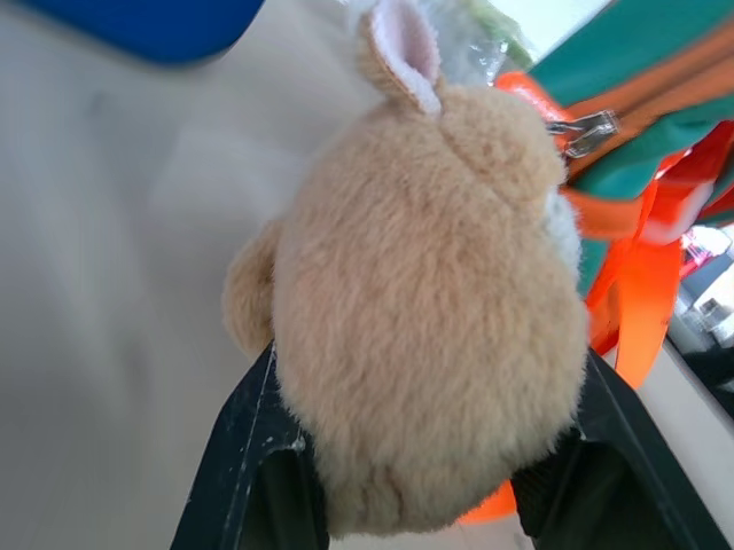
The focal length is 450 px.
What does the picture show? A fuzzy tan plush toy is held between two black gripper fingers above a pale surface, with a green and orange zippered item beside it.
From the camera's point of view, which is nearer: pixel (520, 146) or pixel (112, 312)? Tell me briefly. Pixel (520, 146).
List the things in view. Plush toy, black gripper fingers, green and orange zippered item, blue object, clear plastic
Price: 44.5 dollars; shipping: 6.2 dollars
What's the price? 44.5 dollars
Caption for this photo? Tan plush toy in a gripper
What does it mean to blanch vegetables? Boil briefly, then cool in ice water
